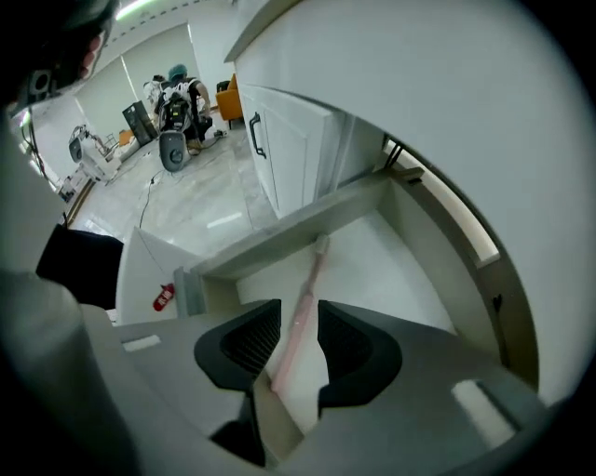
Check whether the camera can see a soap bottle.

no

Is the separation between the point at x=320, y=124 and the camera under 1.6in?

no

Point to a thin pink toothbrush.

x=304, y=296

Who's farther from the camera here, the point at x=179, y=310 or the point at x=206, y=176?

the point at x=206, y=176

